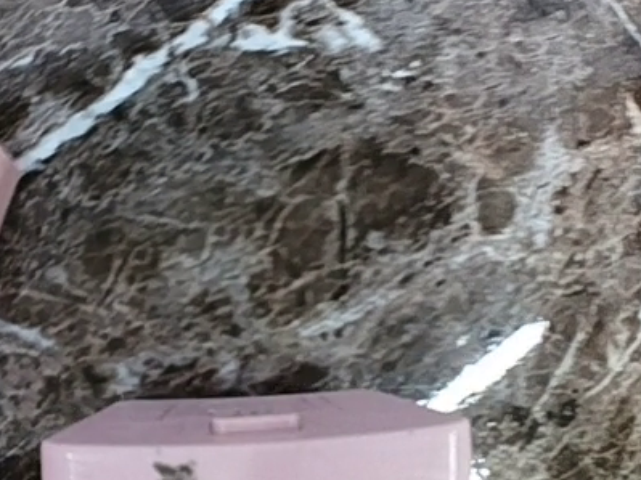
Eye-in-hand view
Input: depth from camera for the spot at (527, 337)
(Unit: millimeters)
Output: roughly 155mm
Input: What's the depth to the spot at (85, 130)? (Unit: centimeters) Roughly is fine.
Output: roughly 13cm
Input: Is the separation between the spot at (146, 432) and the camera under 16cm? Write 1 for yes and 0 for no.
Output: 1
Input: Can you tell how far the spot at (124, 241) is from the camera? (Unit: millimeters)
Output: roughly 130mm
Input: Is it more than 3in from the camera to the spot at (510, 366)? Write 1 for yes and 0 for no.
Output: 1
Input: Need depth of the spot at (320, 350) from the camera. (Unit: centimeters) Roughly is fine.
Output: roughly 14cm
